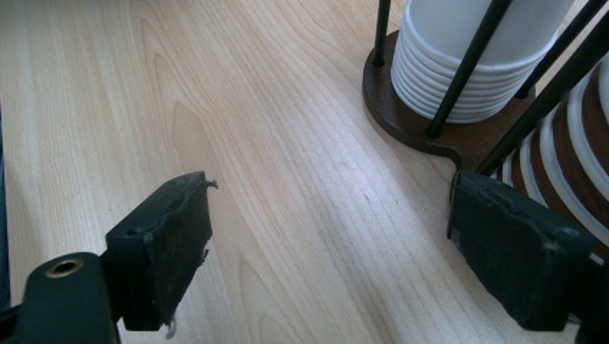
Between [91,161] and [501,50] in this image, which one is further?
[91,161]

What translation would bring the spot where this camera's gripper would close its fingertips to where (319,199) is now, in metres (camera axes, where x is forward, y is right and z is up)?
(0.072, 0.001, -0.008)

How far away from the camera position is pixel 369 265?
166 mm

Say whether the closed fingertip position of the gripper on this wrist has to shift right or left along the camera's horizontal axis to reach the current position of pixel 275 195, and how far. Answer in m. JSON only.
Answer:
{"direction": "left", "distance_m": 0.026}

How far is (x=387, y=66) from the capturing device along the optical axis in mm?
210

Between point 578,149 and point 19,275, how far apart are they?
0.27 m

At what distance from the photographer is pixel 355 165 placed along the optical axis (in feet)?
0.63

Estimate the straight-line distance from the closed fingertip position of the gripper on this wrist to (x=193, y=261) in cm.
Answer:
5.0

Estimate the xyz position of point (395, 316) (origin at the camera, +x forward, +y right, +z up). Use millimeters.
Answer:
(155, 46, -71)

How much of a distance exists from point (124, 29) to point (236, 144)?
0.17 metres

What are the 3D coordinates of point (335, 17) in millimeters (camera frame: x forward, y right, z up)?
(252, 26, 126)

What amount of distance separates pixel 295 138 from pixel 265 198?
0.04 metres

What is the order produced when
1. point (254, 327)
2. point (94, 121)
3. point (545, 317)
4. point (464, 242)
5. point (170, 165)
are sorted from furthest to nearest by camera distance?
point (94, 121) → point (170, 165) → point (254, 327) → point (464, 242) → point (545, 317)

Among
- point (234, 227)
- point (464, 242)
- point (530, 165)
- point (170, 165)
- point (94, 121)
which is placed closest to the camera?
point (464, 242)

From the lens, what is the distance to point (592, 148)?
0.09 meters

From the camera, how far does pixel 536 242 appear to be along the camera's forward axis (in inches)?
2.46

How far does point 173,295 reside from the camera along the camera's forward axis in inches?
2.93

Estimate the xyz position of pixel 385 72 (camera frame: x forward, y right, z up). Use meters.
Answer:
(0.208, 0.055, 0.068)

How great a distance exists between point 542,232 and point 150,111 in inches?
9.25

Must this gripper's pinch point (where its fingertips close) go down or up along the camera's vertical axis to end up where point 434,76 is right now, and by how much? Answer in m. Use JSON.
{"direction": "up", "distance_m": 0.058}

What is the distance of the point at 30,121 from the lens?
0.759 feet

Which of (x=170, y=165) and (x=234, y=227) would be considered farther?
(x=170, y=165)

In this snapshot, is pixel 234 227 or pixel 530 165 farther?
pixel 234 227

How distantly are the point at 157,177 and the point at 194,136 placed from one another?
0.04 m

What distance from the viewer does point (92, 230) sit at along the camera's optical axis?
0.19 m

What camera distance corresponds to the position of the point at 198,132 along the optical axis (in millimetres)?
214

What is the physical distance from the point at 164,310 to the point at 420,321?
129 mm
